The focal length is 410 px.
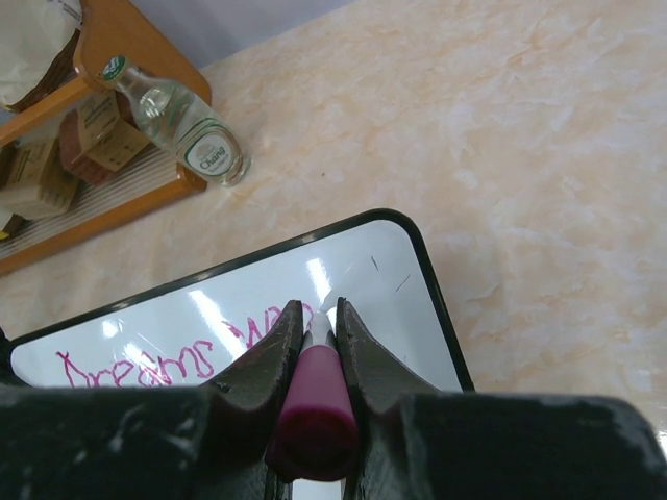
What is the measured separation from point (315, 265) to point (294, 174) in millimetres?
242

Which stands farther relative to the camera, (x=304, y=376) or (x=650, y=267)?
(x=650, y=267)

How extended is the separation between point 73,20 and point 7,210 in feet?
1.204

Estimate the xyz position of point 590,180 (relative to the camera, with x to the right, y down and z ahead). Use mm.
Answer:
(191, -54, 300)

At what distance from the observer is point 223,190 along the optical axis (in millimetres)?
482

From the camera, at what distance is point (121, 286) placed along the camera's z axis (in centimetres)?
50.2

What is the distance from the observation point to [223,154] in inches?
17.03

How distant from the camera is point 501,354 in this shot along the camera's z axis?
0.932 feet

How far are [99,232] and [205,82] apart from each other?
10.07 inches

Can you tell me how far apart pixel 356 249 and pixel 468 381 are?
3.52 inches

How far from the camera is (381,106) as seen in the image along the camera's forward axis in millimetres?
418

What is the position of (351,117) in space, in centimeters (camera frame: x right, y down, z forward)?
(1.9, -14.4, 43.2)

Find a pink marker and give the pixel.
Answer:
(318, 391)

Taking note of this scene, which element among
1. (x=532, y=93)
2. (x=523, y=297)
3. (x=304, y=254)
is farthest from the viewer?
(x=532, y=93)

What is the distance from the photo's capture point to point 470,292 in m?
0.309

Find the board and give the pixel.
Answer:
[417, 301]

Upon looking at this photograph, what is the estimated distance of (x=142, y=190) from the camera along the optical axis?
0.529m

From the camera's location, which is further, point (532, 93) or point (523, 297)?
point (532, 93)

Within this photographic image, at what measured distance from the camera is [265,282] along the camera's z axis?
226 mm
